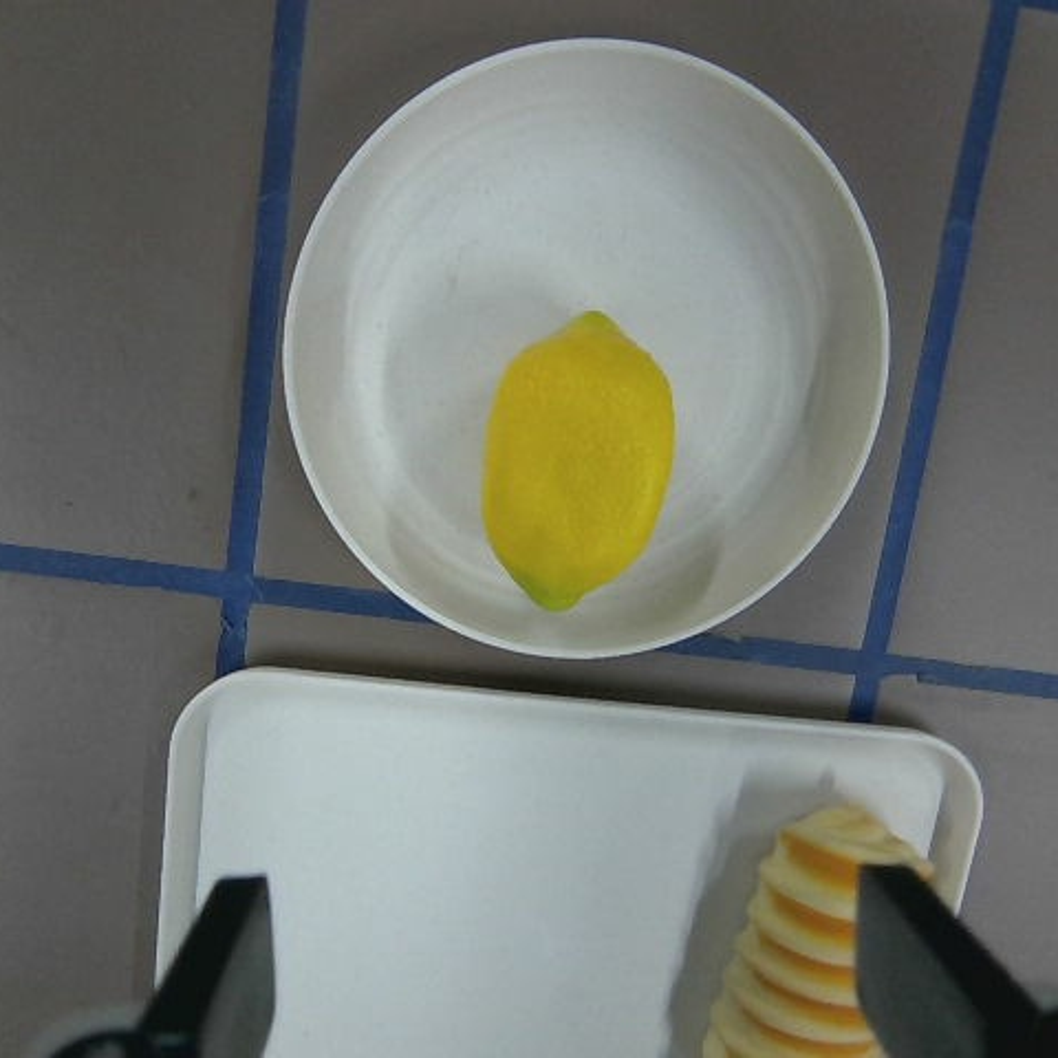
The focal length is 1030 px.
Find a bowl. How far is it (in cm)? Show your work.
Position in the image: (569, 177)
Edge pixels: (283, 348), (887, 348)
Size in pixels = 887 - 283 = 604 px
True size ≈ 19.5 cm
Depth = focal length · true size / size in pixels = 1030 · 19.5 / 604 = 33.3 cm
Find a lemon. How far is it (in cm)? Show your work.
Position in the image: (578, 457)
Edge pixels: (485, 454), (670, 467)
Size in pixels = √((670 - 485)² + (467 - 454)²) = 185 px
True size ≈ 5.7 cm
Depth = focal length · true size / size in pixels = 1030 · 5.7 / 185 = 31.7 cm
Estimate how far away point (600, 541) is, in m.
0.312
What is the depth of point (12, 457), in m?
0.356
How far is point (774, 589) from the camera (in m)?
0.378
